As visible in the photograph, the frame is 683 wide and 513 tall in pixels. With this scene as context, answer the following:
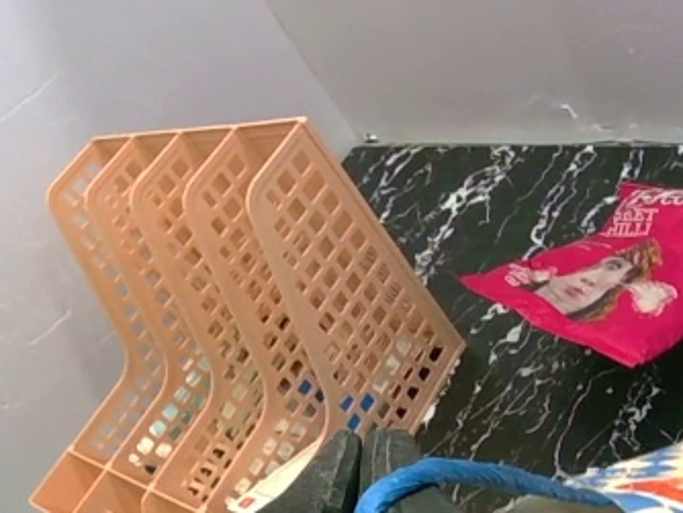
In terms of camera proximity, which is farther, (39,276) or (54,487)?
(39,276)

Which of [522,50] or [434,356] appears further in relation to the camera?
[522,50]

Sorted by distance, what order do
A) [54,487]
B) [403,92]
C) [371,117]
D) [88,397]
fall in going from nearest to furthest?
[54,487] < [88,397] < [403,92] < [371,117]

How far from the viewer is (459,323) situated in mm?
772

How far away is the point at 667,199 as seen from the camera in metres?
0.661

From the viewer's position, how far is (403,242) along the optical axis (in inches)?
36.07

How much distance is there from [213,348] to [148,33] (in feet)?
1.349

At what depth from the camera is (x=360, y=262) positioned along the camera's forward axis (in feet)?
2.121

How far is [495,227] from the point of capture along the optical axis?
2.774 ft

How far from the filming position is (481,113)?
970 mm

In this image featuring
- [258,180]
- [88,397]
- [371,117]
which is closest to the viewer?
[258,180]

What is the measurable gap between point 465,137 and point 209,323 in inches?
16.93

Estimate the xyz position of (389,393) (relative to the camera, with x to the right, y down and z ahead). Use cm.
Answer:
(4.1, 11.8, 68.3)

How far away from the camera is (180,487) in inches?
28.38

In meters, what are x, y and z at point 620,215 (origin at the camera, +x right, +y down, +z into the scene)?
(0.244, -0.036, 0.693)

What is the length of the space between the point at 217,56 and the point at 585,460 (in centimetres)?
67.7

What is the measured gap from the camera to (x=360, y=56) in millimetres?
1035

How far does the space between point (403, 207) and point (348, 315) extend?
34.9cm

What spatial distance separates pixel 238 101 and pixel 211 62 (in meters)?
0.056

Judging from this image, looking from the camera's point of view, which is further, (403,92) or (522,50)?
(403,92)

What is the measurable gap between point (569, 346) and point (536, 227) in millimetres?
170

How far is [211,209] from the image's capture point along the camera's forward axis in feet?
2.100

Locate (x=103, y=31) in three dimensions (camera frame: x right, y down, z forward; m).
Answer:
(-0.257, -0.241, 0.930)
